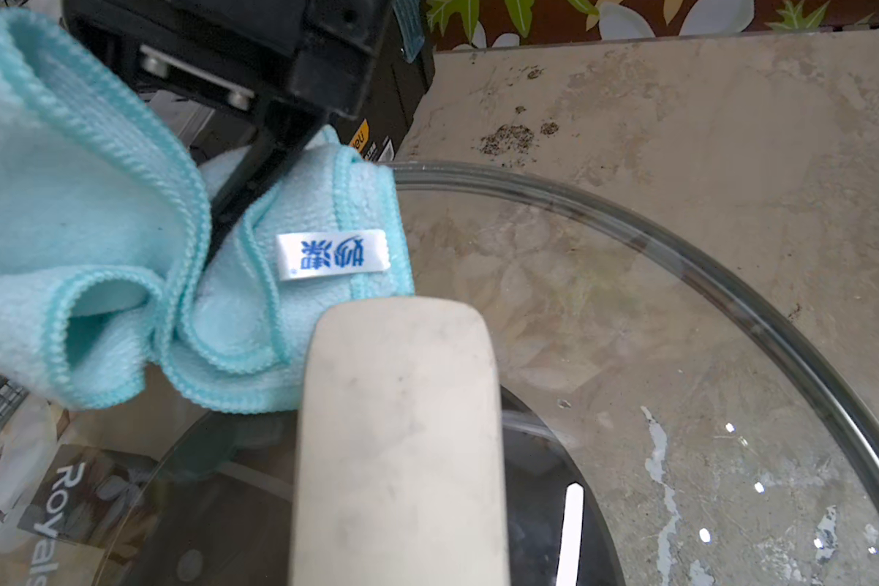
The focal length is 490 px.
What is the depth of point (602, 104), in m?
0.526
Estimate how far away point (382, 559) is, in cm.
8.2
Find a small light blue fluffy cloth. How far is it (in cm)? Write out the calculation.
Position in the image: (25, 194)
Opposite edges: (53, 399), (162, 124)
Size in the image = sqrt((162 - 53)^2 + (399 - 124)^2) = 296 px
Actual size: about 6.6 cm
Distance = focal length * actual size / size in the image = 490 * 6.6 / 296 = 10.9 cm
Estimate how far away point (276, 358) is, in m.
0.145
